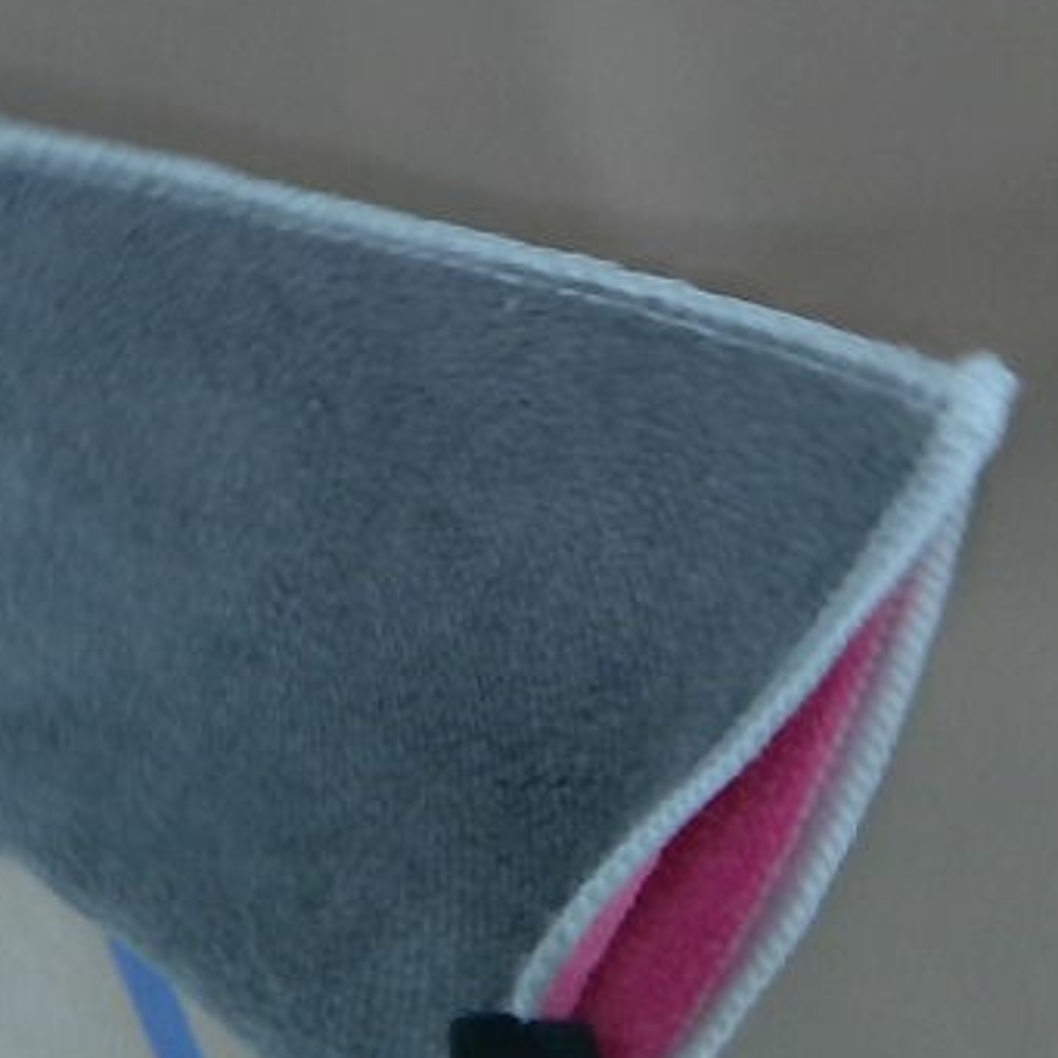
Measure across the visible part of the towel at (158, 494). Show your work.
Real size ≈ 12.3 cm
Edge pixels: (60, 891), (238, 174)
Size in the image = √((238 - 60)² + (891 - 174)²) = 739 px
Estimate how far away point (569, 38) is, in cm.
19.5
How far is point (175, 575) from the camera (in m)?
0.221
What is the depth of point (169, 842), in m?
0.227
